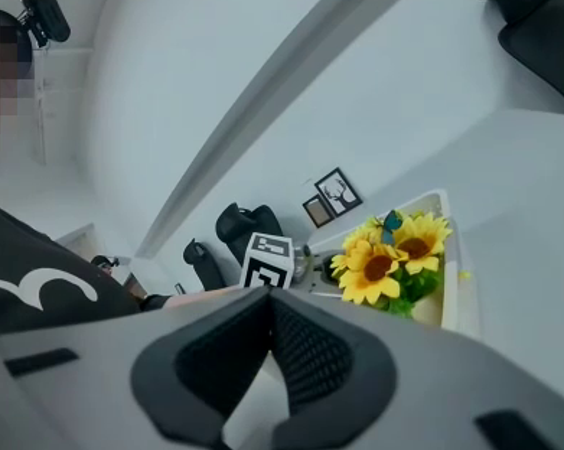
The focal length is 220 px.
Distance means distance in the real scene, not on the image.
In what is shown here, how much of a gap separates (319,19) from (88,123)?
226.5 cm

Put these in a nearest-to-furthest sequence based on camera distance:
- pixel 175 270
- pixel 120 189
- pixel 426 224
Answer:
pixel 426 224 → pixel 120 189 → pixel 175 270

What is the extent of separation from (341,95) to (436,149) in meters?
0.449

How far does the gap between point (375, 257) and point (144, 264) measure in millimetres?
2911

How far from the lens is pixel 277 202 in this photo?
1.184 m

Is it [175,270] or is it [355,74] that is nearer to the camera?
[355,74]

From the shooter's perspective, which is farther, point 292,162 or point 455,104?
point 292,162

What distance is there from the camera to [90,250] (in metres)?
3.108

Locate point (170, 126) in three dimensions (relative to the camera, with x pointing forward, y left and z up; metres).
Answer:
(1.093, 0.649, 0.550)

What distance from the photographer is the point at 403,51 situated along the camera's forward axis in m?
0.595

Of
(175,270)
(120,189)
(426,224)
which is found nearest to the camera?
(426,224)

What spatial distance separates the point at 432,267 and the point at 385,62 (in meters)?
0.846

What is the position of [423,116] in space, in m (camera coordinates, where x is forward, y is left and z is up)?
(0.687, -0.555, 0.404)

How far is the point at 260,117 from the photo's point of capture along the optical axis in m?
0.987

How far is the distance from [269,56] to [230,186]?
77.4 centimetres

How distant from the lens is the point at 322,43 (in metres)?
0.701

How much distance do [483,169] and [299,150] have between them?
0.746m

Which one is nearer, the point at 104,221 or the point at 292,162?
the point at 292,162

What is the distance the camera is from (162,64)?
915mm

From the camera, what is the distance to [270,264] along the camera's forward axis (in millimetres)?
271

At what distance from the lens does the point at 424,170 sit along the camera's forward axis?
0.704 metres

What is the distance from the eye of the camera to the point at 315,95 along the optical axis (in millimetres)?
829

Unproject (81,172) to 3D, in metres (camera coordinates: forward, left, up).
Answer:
(2.087, 2.486, 0.541)
